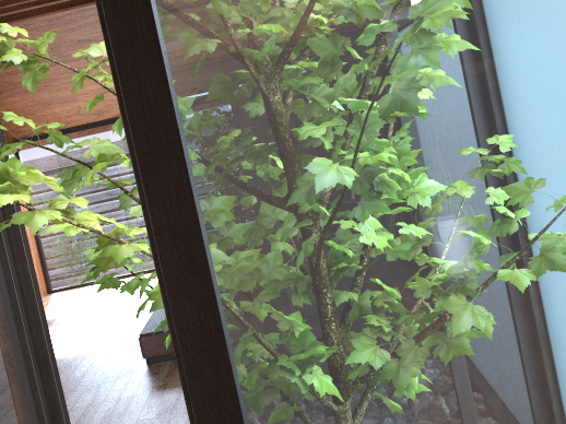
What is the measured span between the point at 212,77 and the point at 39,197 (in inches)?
345

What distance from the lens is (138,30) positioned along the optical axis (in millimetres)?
899

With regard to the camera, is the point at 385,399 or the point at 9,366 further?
the point at 9,366

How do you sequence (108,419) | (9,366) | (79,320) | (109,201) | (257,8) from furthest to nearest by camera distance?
1. (109,201)
2. (79,320)
3. (108,419)
4. (9,366)
5. (257,8)

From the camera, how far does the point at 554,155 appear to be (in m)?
0.93

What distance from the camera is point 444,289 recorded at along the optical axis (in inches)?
37.2

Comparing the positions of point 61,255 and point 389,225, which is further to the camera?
point 61,255

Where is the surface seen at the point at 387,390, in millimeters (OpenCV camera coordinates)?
(100, 173, 954)

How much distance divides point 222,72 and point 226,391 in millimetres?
306

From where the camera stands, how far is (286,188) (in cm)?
93

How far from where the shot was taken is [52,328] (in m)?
7.48

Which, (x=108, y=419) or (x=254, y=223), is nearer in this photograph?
(x=254, y=223)

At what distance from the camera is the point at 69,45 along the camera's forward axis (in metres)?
8.13

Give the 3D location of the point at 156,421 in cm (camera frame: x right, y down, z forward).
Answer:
(-59, 97, 448)

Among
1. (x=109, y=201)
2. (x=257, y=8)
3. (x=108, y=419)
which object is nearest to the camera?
(x=257, y=8)

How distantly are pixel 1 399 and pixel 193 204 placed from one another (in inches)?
79.6

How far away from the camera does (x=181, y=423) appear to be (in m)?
4.37

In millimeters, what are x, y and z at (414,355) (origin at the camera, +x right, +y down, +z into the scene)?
(126, 138, 951)

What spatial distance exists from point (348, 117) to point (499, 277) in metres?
0.21

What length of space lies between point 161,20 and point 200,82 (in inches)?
2.8

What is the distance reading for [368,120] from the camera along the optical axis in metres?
0.93

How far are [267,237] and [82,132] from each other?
28.3 ft

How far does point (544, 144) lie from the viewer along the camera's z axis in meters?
0.93
